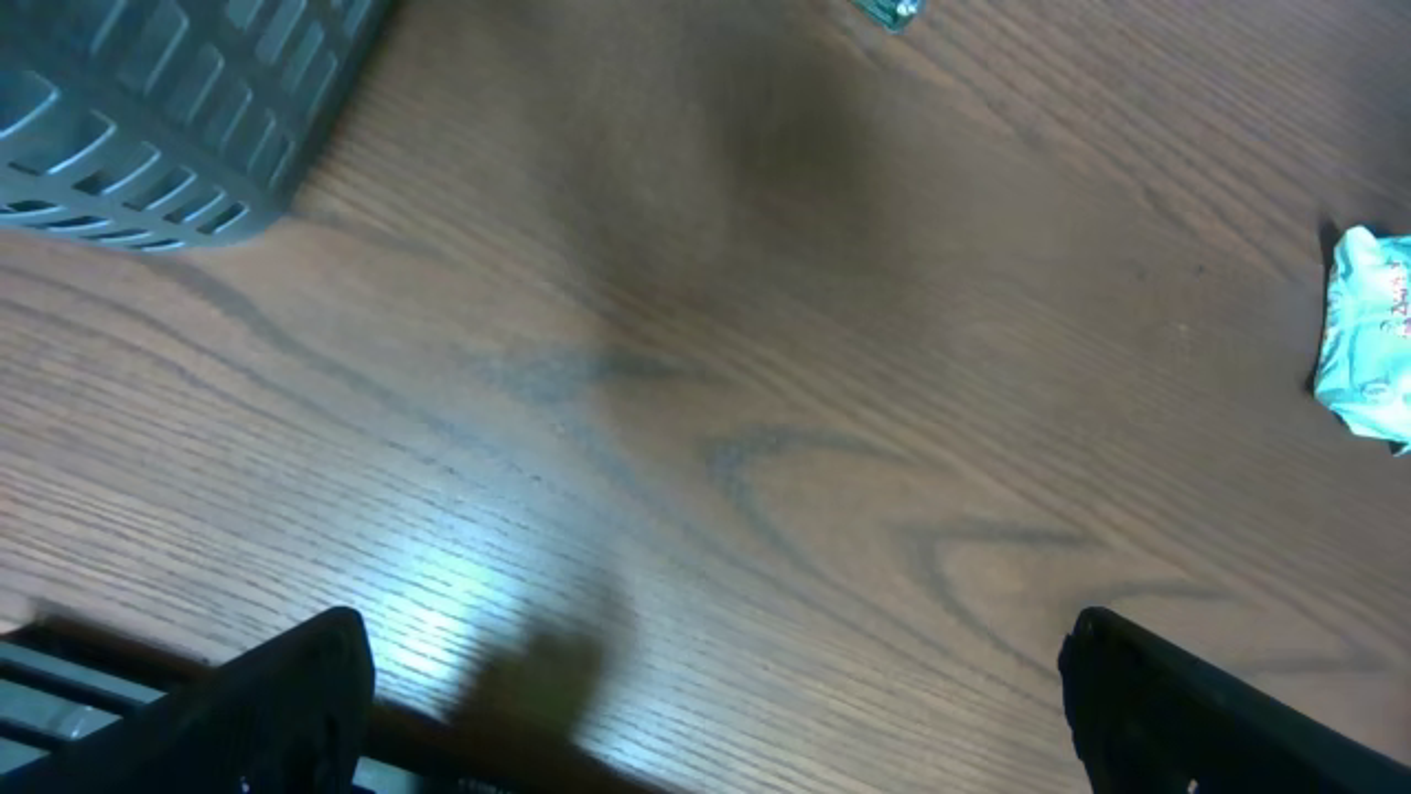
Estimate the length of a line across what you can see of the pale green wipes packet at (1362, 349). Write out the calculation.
Physical size ≈ 12.5 cm
Edges: (1362, 228), (1362, 435)
Apparent size = 435 - 228 = 207 px
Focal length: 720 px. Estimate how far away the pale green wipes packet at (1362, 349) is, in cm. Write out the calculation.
Depth = focal length × physical size / apparent size = 720 × 12.5 / 207 = 43.5 cm
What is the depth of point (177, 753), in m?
0.063
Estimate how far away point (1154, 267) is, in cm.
39.8
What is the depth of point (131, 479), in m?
0.292
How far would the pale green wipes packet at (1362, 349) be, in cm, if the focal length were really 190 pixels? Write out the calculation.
Depth = focal length × physical size / apparent size = 190 × 12.5 / 207 = 11.5 cm
